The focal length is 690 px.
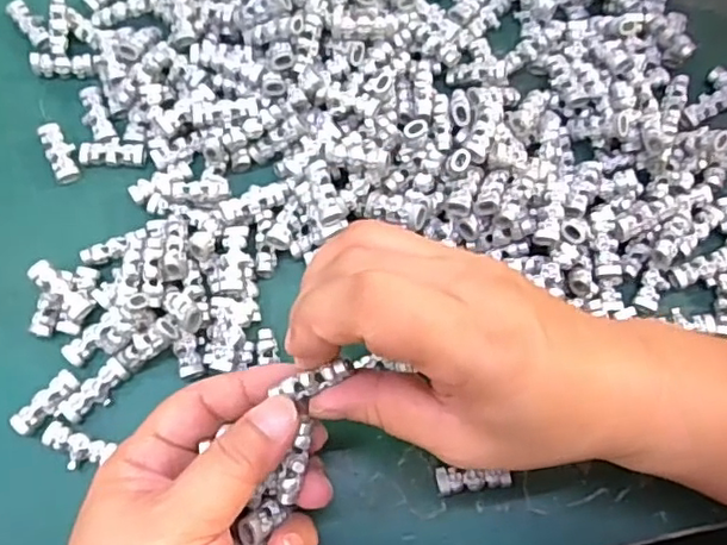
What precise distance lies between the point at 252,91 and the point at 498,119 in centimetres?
11.6

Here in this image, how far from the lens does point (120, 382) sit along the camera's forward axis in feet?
0.953

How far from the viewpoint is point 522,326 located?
0.653 feet

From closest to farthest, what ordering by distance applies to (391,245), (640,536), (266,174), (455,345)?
(455,345), (391,245), (640,536), (266,174)

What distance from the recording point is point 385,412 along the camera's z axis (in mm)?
231

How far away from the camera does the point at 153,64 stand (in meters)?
0.326

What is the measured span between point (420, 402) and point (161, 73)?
0.692ft

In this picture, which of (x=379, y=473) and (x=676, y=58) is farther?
(x=676, y=58)

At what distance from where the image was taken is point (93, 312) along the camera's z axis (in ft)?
0.972

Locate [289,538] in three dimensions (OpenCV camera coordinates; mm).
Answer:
(-25, 90, 232)

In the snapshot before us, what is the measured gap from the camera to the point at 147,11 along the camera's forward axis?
0.348 meters

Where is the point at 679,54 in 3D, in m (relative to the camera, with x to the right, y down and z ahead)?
(0.158, -0.109, 0.342)

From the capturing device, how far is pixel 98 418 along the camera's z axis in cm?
28.9

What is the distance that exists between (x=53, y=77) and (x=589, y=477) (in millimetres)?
314

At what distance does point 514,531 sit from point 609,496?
0.043m

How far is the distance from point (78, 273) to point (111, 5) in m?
0.146

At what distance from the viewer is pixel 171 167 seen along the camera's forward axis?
1.060 feet

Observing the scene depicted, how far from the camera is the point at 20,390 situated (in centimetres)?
28.7

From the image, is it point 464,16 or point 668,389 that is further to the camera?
point 464,16

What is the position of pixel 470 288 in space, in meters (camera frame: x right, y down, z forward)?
(0.031, 0.005, 0.202)

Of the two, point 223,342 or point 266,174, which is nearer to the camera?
point 223,342

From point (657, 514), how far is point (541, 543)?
0.165ft

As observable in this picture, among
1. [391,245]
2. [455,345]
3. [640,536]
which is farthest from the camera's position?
[640,536]
